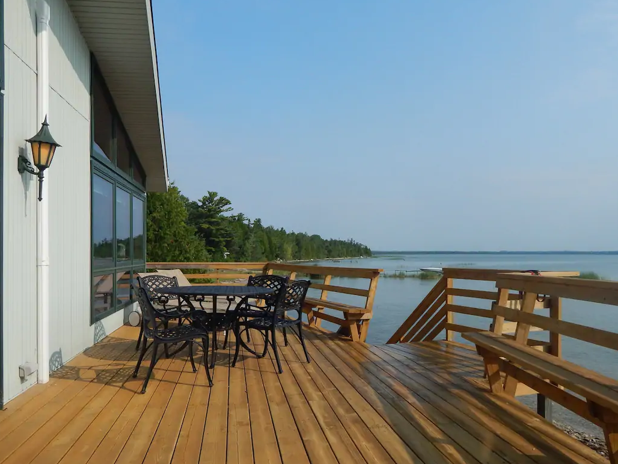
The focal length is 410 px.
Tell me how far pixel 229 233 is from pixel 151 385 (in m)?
33.7

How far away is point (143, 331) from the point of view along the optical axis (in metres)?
3.43

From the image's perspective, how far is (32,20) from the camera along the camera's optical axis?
3.07 meters

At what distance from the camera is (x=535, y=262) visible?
54.5 m

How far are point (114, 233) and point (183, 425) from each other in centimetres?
356

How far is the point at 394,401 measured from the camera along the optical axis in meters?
2.88

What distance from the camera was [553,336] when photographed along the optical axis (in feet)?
12.9

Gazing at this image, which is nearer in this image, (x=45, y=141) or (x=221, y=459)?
(x=221, y=459)

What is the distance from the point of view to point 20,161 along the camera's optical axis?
281 cm

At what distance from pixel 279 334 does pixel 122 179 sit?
3.08 metres

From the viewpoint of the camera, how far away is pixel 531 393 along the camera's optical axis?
3566 millimetres

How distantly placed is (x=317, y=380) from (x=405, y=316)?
9977mm

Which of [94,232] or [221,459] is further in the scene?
[94,232]

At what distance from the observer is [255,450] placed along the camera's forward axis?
6.75 ft

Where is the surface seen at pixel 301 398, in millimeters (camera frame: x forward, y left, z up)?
(2913, 57, -1204)

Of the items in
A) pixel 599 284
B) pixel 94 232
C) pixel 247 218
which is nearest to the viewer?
pixel 599 284

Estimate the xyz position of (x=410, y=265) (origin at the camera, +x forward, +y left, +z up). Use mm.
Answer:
(40842, -9906, -3383)

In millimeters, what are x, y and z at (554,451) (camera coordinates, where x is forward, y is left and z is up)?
(2163, -1286, -1152)

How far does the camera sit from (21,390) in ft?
9.19

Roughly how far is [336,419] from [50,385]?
2.23 metres

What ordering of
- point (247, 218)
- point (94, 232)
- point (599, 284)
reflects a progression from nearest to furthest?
1. point (599, 284)
2. point (94, 232)
3. point (247, 218)

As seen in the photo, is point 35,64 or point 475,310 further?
point 475,310

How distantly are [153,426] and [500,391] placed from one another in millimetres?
2478
